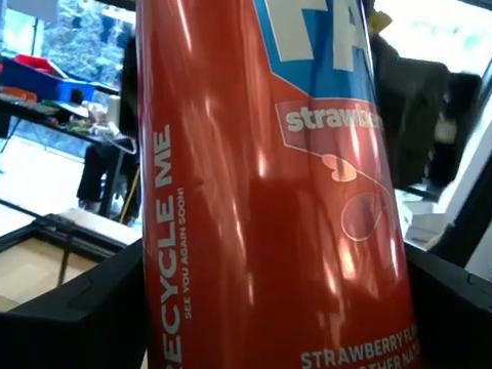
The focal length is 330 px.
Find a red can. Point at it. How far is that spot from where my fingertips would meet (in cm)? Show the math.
Where the fingertips would meet: at (259, 245), depth ≈ 11.0 cm
Red can: at (277, 185), depth ≈ 6.7 cm
Ahead = object depth - fingertip depth = 6.7 - 11.0 = -4.3 cm
Right of the fingertips ≈ 0.0 cm
Down from the fingertips ≈ -2.0 cm
Distance = √(ahead² + right² + down²) = √((-4.3)² + 0.0² + (-2.0)²) = 4.7 cm
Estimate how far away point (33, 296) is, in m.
0.514
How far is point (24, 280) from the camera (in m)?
0.541
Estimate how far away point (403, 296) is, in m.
0.068
